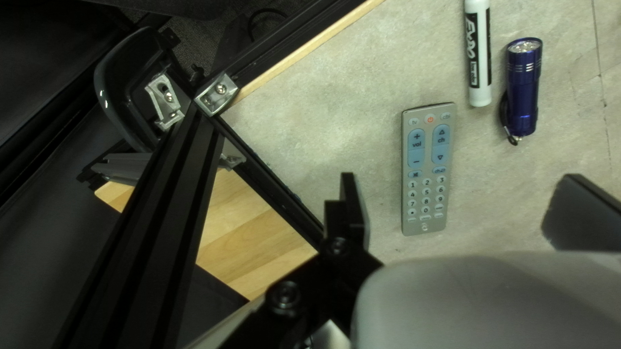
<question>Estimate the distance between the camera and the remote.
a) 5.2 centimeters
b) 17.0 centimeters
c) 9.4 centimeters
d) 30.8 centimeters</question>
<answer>d) 30.8 centimeters</answer>
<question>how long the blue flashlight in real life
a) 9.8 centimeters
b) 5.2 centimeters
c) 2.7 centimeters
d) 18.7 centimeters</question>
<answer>a) 9.8 centimeters</answer>
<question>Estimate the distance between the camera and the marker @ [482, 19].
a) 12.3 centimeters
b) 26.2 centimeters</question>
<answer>b) 26.2 centimeters</answer>
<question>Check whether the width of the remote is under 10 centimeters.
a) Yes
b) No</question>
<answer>a) Yes</answer>
